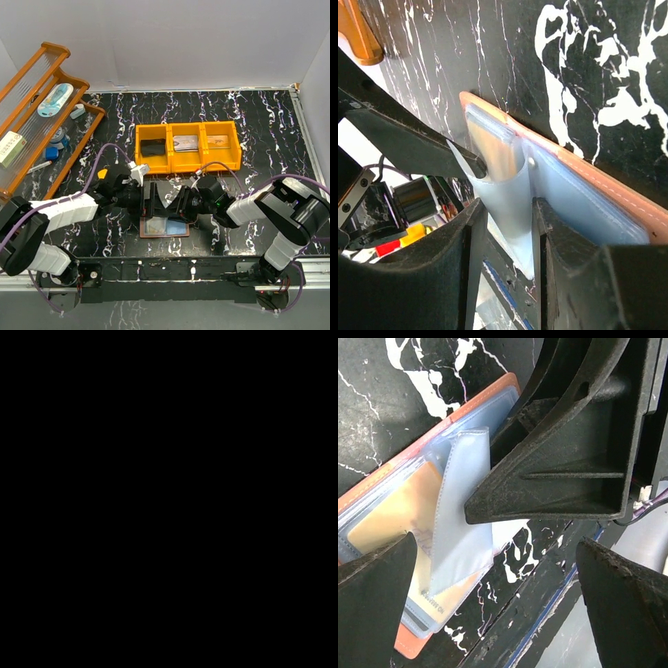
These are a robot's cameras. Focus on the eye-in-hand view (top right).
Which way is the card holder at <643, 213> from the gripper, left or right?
In the photo, the card holder at <643, 213> is found to the right of the gripper.

